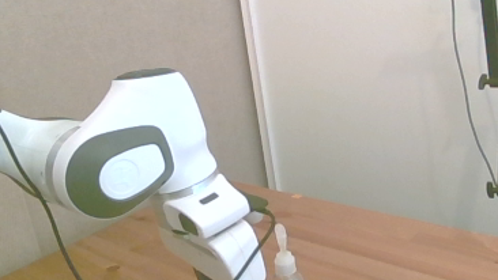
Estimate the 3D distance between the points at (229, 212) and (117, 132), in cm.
14.3
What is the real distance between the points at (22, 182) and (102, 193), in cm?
13.5
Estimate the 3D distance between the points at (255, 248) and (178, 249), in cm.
15.2
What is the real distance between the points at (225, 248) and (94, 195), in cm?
14.5
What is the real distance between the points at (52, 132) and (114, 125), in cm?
8.5
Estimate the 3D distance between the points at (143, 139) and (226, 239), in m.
0.14
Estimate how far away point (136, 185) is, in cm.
53.0
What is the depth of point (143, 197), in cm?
54.0
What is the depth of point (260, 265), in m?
0.59
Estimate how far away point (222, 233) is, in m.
0.58
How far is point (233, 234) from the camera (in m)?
0.58
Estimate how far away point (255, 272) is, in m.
0.58
